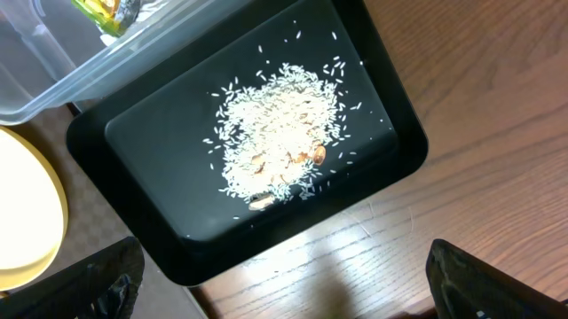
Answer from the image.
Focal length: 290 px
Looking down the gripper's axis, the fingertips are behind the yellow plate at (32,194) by 18 cm.
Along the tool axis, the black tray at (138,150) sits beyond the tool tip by 19 cm.
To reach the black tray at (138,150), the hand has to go left.
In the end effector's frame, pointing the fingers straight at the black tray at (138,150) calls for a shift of 14 cm left and 4 cm down.
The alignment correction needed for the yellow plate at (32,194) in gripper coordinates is 26 cm left and 8 cm down.
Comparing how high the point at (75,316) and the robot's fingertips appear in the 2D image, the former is lower.
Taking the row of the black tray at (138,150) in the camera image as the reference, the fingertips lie below it.
